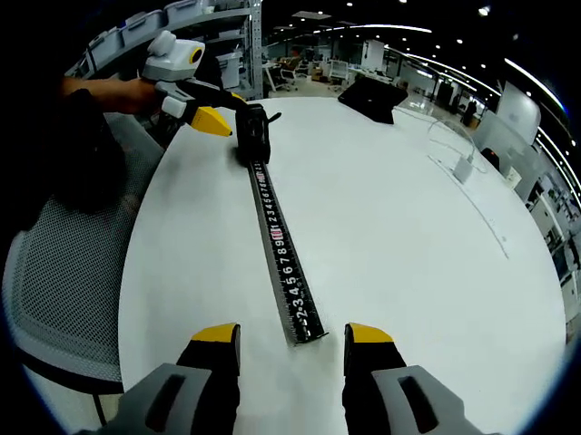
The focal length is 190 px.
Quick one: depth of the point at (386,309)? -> 15.1 centimetres from the camera.
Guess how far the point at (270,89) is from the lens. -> 307.7 centimetres, roughly.
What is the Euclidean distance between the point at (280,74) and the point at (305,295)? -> approx 446.1 centimetres
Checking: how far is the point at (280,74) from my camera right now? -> I'd estimate 307.5 centimetres.
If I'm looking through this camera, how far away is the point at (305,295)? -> 14.7 centimetres from the camera.
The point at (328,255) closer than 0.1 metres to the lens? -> No
